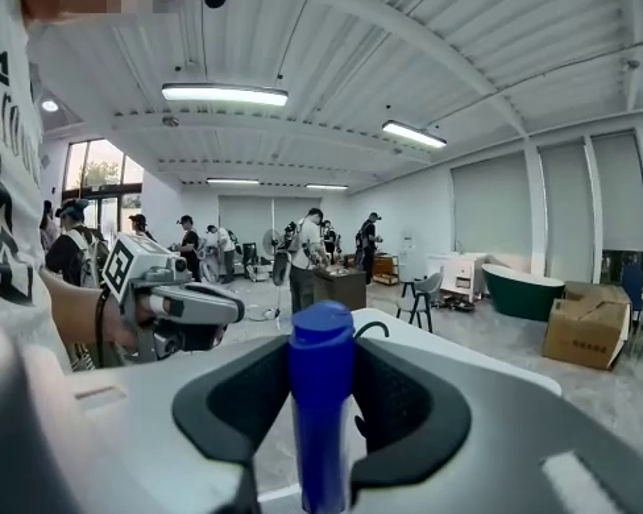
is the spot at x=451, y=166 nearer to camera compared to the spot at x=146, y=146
No.
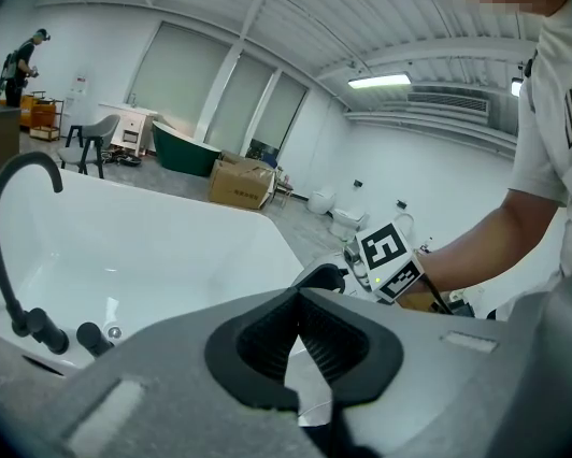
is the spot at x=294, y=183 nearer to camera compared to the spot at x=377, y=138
No.
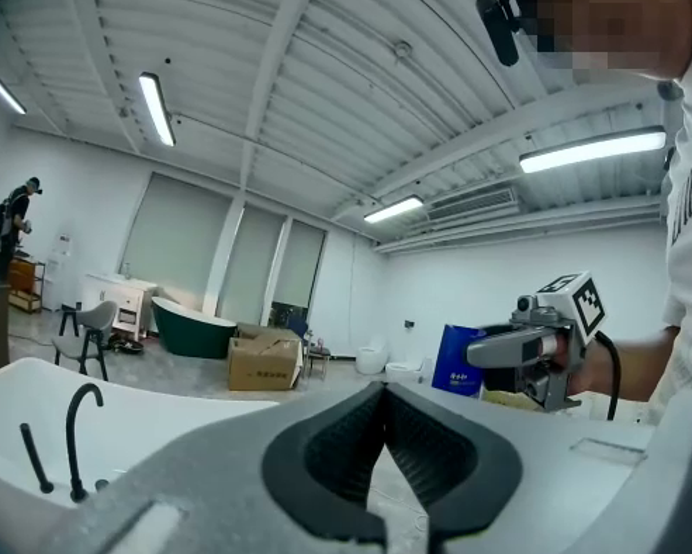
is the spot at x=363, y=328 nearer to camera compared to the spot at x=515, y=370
No.
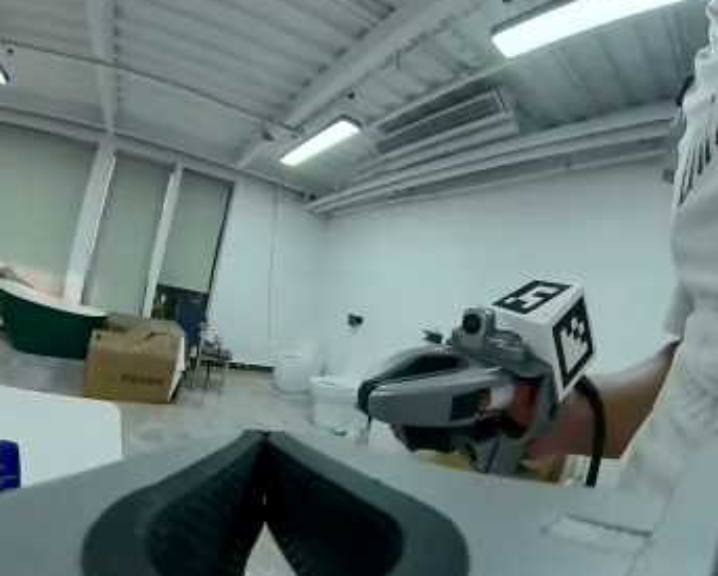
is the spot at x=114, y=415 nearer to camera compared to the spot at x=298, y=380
Yes.
